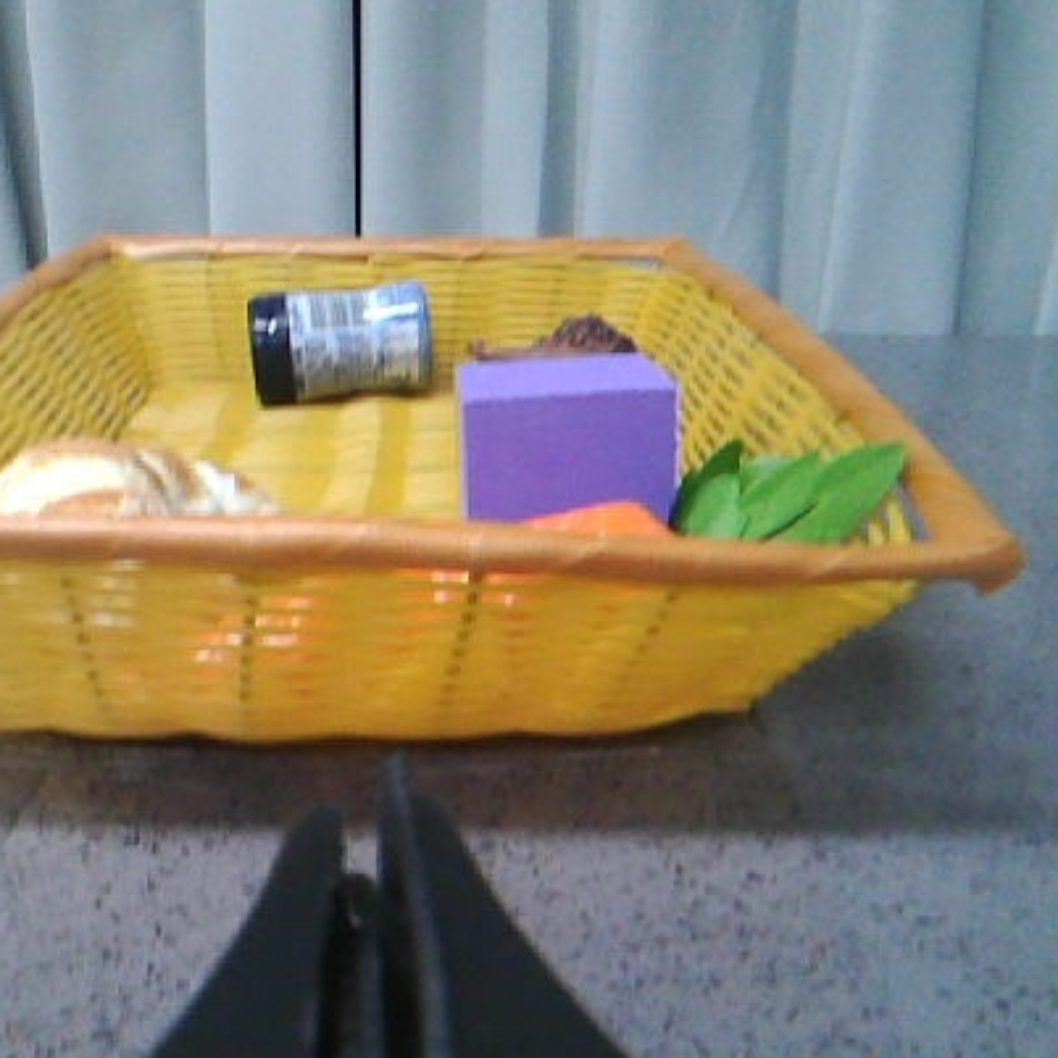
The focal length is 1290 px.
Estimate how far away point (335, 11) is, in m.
0.699
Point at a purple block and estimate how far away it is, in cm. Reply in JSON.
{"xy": [561, 432], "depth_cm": 35.9}
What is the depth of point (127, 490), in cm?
33.1
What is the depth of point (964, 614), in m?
0.394
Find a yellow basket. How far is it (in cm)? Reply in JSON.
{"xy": [364, 611], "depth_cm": 26.8}
